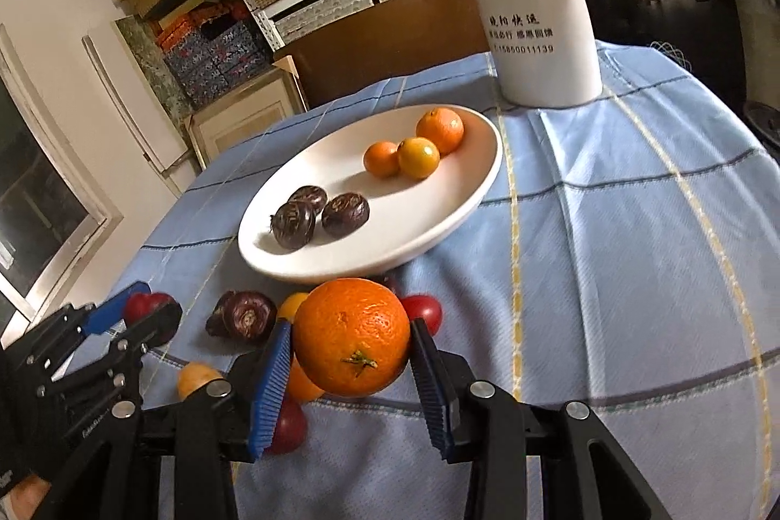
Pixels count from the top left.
With respect to the picture, does the dark fruit at [348, 212] head down or up to reach the small red tomato at [423, 307]? -> Down
To reach the small red tomato at [423, 307], which vertical direction in the picture must the white plate at [414, 214] travel? -> Down
The white plate at [414, 214] doesn't move, so does the small red tomato at [423, 307] have to travel farther from the camera or closer to the camera to get to it? -> Farther
Does the small red tomato at [423, 307] lie closer to the camera than the dark fruit at [348, 212], or farther from it? -> Closer
Is the dark fruit at [348, 212] narrower than a width of 0.03 m? Answer yes or no. -> No
